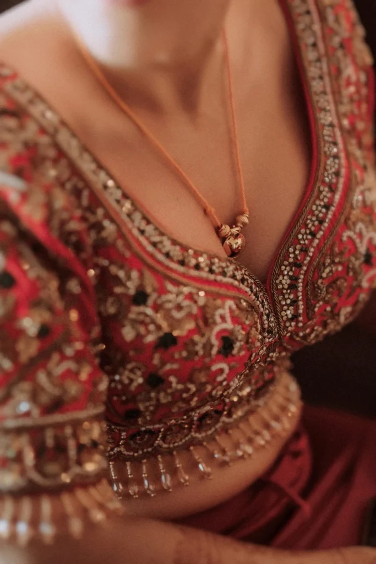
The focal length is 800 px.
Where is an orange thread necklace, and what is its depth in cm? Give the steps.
Location: (222, 229)
Endpoints: (76, 38), (244, 245)
Size in the image = sqrt((244 - 76)^2 + (245 - 38)^2) = 267 px
Physical size ≈ 20.0 cm
Distance from the camera = focal length * physical size / size in the image = 800 * 20.0 / 267 = 59.9 cm
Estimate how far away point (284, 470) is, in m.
0.730
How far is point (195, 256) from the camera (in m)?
0.562
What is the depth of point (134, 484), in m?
0.639
